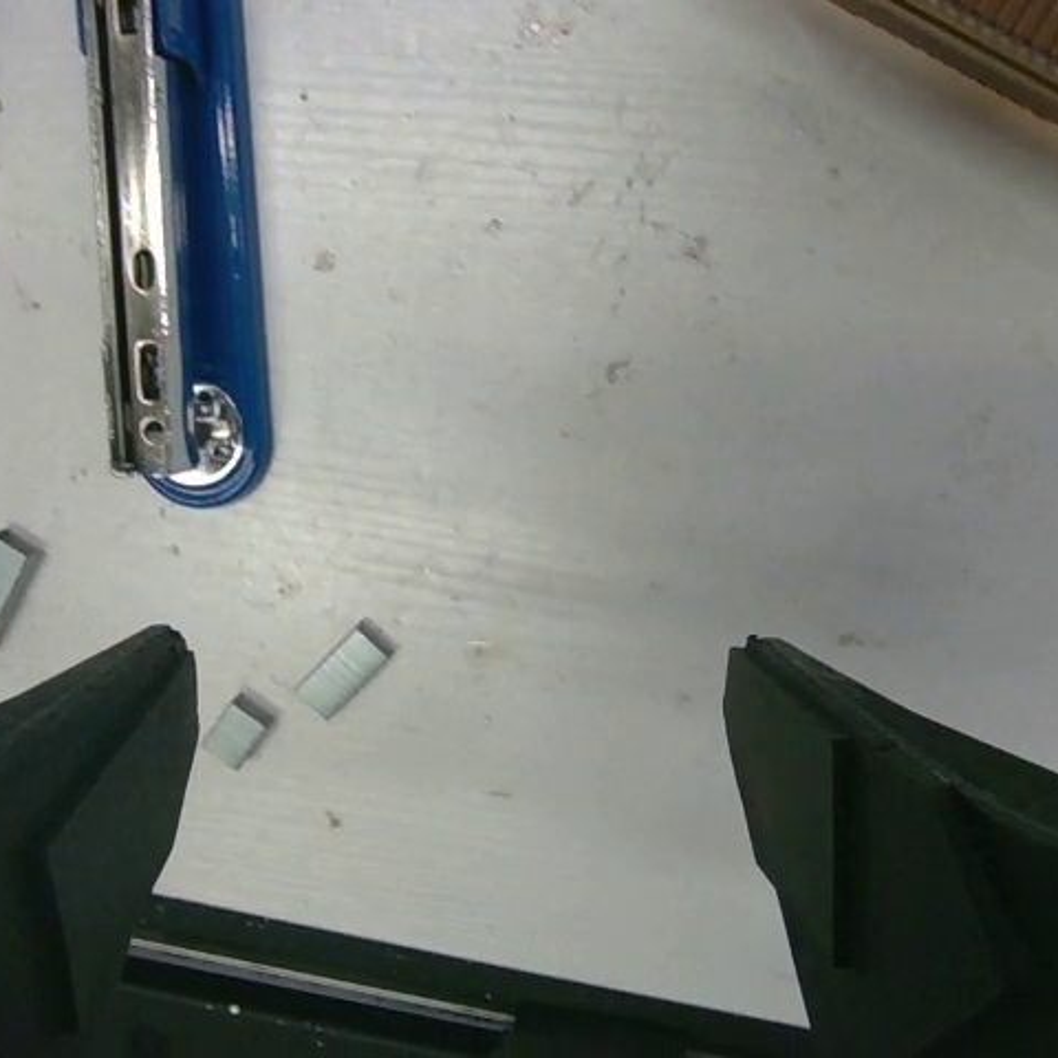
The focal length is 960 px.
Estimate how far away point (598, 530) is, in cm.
24.6
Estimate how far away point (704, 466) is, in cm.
23.8
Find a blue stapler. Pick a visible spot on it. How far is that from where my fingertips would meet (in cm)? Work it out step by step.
Where the fingertips would meet: at (458, 645), depth: about 14.9 cm
Blue stapler: at (164, 45), depth: about 20.9 cm
Ahead = object depth - fingertip depth = 20.9 - 14.9 = 6.0 cm
Right of the fingertips: about -6.6 cm
Down from the fingertips: about -12.4 cm
Distance = sqrt(ahead^2 + right^2 + down^2) = sqrt(6.0^2 + (-6.6)^2 + (-12.4)^2) = 15.3 cm
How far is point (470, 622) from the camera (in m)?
0.257
